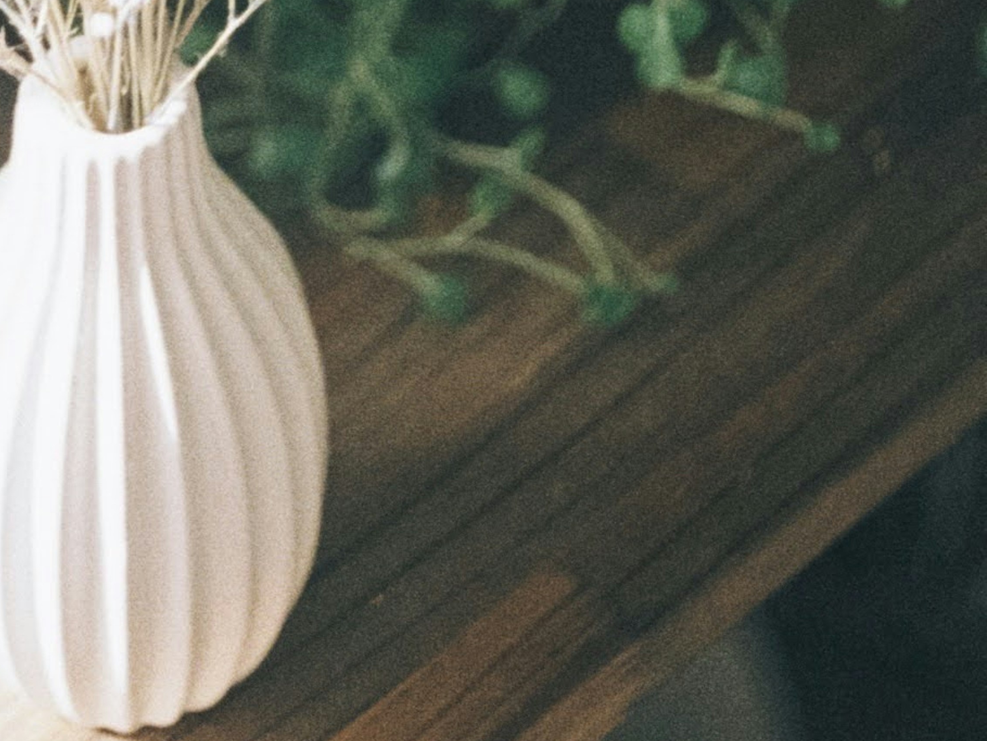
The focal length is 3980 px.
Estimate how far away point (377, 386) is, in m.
0.931
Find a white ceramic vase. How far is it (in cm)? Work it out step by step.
Position in the image: (113, 423)
Opposite edges: (108, 137), (126, 728)
Apparent span = √((126 − 108)² + (728 − 137)²) = 591 px
Physical span ≈ 11.9 cm
Distance = focal length × physical span / apparent span = 3980 × 11.9 / 591 = 80.1 cm
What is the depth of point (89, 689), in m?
0.824
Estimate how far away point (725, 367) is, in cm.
93.2
